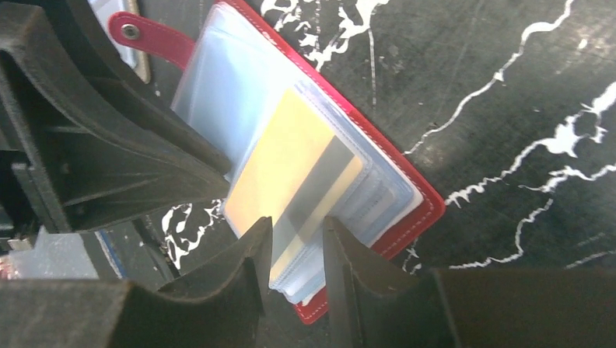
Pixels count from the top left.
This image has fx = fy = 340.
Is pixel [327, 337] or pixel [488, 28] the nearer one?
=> Pixel [488, 28].
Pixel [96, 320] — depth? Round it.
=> About 0.03 meters.
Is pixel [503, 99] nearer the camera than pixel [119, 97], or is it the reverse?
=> Pixel [503, 99].
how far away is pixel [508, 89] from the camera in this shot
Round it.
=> About 0.12 meters.
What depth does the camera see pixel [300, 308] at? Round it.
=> About 0.18 meters.
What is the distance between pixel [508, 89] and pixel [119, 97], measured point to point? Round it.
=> About 0.16 meters.
